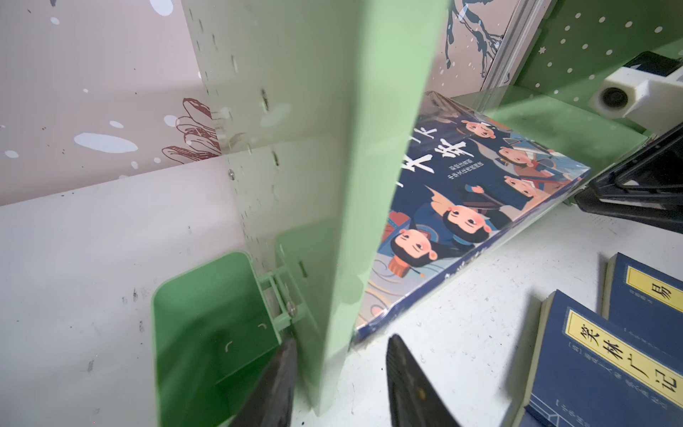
the spot at (278, 394) depth estimate = 7.1 centimeters.
depth of the spot at (71, 123) = 32.3 centimeters.
sensor-to-spot at (279, 400) distance = 7.2 centimeters.
viewer distance to the spot at (506, 282) = 29.7 centimeters.
